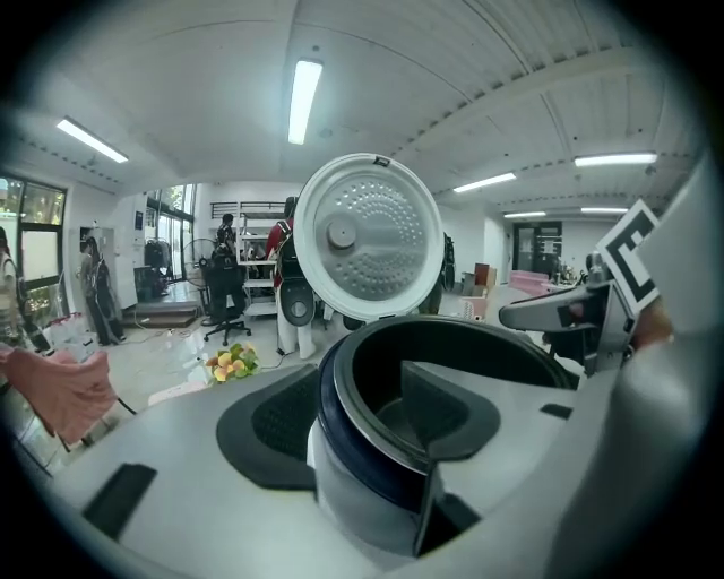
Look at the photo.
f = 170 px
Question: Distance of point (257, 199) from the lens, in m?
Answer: Around 4.78 m.

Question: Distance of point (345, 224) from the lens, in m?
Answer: Around 0.24 m.

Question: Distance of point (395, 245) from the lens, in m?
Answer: Around 0.28 m.

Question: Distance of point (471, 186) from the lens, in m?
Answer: Around 2.70 m.

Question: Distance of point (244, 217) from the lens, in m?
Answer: Around 2.62 m.

